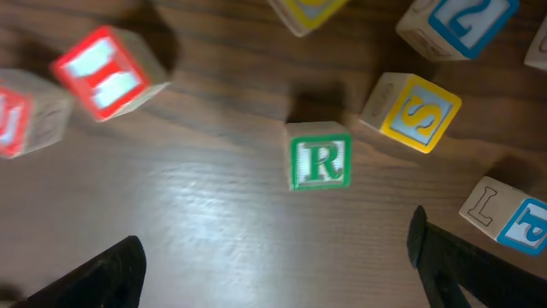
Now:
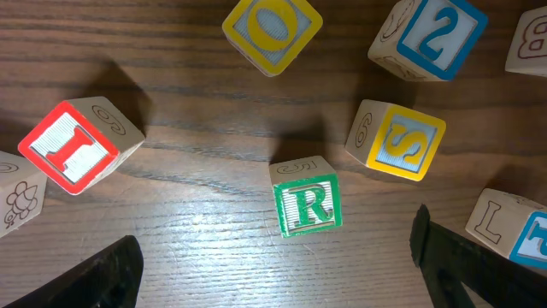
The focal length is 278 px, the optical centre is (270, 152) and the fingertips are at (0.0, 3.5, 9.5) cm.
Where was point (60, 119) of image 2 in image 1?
[99, 43]
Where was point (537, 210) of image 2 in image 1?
[530, 197]
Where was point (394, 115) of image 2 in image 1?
[414, 85]
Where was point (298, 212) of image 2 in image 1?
[310, 167]
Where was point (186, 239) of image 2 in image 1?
[195, 186]
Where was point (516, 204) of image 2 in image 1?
[512, 190]
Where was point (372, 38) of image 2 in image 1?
[402, 13]
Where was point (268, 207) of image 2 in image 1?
[277, 165]
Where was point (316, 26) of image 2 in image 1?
out of view
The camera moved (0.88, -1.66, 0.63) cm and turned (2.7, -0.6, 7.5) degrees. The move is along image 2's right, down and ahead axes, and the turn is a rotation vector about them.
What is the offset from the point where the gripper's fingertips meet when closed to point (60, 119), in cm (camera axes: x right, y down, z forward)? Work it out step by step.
Match in image 1: (99, 43)
Lens distortion: small
Corrected for the turn = (99, 43) rotated by (-2.7, 0.6, -7.5) degrees = (94, 81)
Shift in y = 81 - 119 = -38 px
Pixels from centre = 81 - 152 = -71 px
Depth = (focal length · move down - pixels from centre · move ahead) / shift = (278 · (-1.66) - (-71) · 0.63) / (-38) = (-461.48 - (-44.73)) / (-38) = -416.75 / (-38) = 11.0 cm
Right of the camera ≈ -8.5 cm
Down from the camera ≈ -1.3 cm
From the fingertips = (right, down, depth) - fingertips = (-8.5, -1.3, 11.0) - (0.0, 3.5, 9.5) = (-8.5, -4.8, 1.5) cm
If I closed now, would that point be between the fingertips? no
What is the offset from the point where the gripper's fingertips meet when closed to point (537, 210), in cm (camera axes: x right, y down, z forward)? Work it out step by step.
Match in image 1: (530, 197)
Lens distortion: small
Corrected for the turn = (530, 197) rotated by (-2.7, 0.6, -7.5) degrees = (542, 176)
Shift in y = 176 - 210 = -34 px
Pixels from centre = 176 - 152 = 24 px
Depth = (focal length · move down - pixels from centre · move ahead) / shift = (278 · (-1.66) - 24 · 0.63) / (-34) = (-461.48 - 15.12) / (-34) = -476.6 / (-34) = 14.0 cm
Right of the camera ≈ 13.6 cm
Down from the camera ≈ 3.0 cm
From the fingertips = (right, down, depth) - fingertips = (13.6, 3.0, 14.0) - (0.0, 3.5, 9.5) = (13.6, -0.5, 4.5) cm
If I closed now, would that point be between the fingertips? no
